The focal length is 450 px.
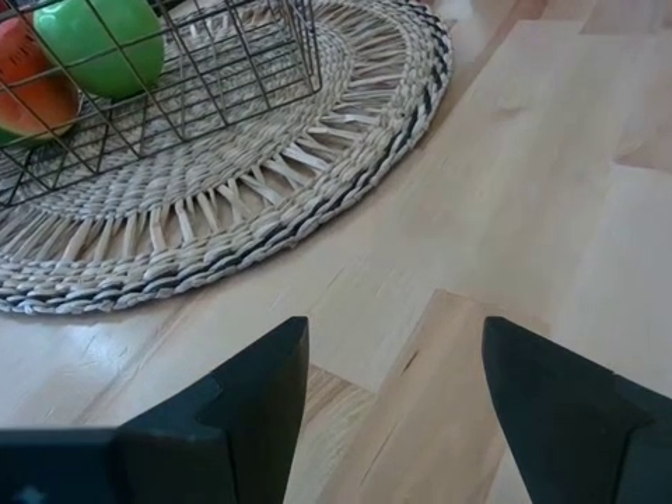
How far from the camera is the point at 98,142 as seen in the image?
12.26 inches

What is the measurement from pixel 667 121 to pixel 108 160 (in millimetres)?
309

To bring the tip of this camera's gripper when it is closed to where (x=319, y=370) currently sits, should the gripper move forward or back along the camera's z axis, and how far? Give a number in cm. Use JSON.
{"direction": "forward", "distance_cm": 4.6}

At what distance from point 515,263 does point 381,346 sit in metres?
0.06

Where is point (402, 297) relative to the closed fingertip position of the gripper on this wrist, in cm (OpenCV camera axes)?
(1.0, -0.4, 5.9)

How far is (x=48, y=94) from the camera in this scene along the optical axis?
29.3cm

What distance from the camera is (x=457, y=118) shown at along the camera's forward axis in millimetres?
242

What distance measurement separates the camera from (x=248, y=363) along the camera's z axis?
0.262 ft

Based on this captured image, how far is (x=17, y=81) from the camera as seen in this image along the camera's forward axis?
0.28m

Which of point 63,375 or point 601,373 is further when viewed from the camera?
point 63,375

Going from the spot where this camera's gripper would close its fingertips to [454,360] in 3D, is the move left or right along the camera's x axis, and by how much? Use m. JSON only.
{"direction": "right", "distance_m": 0.024}

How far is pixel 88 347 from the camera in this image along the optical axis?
0.18 metres

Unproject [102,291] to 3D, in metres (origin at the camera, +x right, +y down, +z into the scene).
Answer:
(-0.099, 0.017, 0.196)

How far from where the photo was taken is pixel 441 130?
23.7cm

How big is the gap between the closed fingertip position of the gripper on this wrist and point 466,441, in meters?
0.04

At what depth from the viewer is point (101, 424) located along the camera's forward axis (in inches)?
6.23

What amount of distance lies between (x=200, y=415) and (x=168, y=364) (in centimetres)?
11.8

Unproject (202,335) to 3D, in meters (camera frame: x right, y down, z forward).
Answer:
(-0.051, 0.032, 0.176)

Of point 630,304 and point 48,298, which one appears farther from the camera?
point 48,298

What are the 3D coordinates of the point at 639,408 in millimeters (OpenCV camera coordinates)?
(42, 22, 61)

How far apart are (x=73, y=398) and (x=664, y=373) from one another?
0.20 metres

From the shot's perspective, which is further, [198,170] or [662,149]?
[198,170]

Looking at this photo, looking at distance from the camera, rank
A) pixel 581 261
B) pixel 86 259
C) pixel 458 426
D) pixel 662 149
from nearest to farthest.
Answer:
pixel 458 426, pixel 581 261, pixel 662 149, pixel 86 259

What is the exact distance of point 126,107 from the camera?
0.34 meters

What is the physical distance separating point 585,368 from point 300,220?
0.14 metres

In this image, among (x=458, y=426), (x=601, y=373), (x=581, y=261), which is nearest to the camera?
(x=601, y=373)

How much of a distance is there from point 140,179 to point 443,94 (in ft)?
0.58
